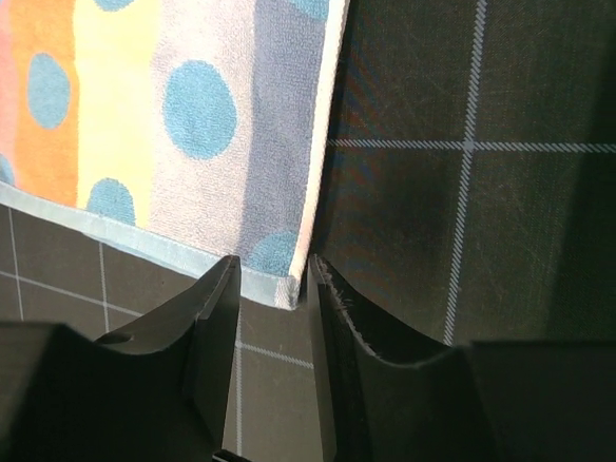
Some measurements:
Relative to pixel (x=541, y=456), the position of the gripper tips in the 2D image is higher.
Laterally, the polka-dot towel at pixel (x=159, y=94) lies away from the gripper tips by 61 mm to the left.
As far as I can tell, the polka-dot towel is 217 mm from the camera.
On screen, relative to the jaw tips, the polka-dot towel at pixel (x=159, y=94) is higher.
